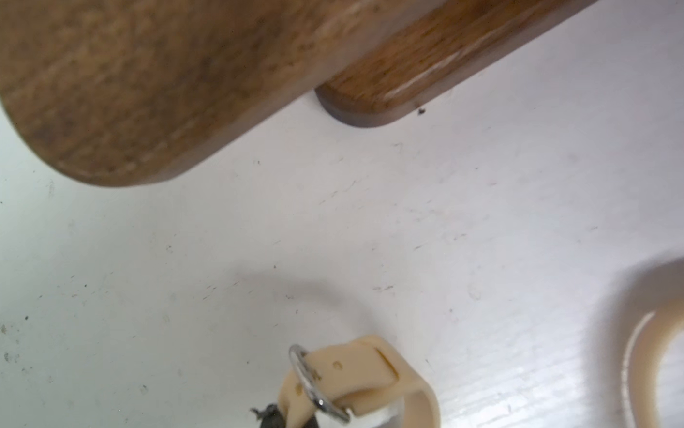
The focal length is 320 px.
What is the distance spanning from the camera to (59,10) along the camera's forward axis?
5.7 cm

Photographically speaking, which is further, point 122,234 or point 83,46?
point 122,234

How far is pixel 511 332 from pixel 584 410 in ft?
0.10

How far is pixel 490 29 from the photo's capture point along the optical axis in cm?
11.1

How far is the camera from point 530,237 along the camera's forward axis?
0.12 m

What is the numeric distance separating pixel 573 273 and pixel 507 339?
0.097 feet

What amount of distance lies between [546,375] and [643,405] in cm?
2.3

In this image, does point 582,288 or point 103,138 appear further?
point 582,288

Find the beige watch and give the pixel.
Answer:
[362,371]

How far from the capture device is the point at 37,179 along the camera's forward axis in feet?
0.51

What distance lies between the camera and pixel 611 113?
124 millimetres

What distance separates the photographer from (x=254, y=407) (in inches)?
5.21

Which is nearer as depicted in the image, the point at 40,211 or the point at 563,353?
the point at 563,353

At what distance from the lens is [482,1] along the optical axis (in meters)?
0.11

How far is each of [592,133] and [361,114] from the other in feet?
0.25

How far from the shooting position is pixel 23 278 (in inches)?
5.98

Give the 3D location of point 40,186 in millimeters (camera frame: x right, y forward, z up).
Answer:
(-163, 154, 14)

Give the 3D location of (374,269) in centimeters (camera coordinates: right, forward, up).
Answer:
(1.1, 13.0, -2.1)
